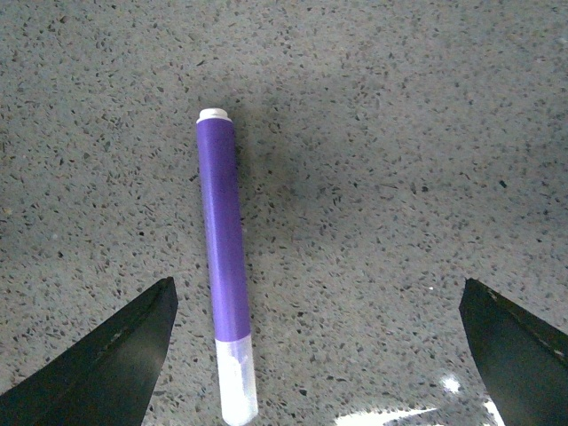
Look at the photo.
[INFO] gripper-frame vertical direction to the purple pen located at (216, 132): Up
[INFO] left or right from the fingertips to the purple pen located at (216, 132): Left
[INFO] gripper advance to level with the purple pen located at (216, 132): 7.0 centimeters
